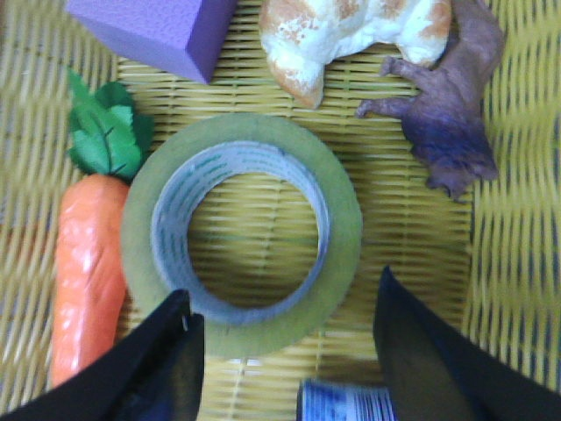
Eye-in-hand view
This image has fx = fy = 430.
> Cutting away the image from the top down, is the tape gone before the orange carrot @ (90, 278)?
Yes
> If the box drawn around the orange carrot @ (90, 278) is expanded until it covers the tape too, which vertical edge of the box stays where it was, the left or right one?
Left
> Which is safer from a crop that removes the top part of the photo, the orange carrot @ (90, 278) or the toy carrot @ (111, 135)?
The orange carrot
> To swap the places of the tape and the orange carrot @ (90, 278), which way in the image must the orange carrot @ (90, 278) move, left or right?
Right
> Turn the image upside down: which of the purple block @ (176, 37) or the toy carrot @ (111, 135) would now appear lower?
The purple block
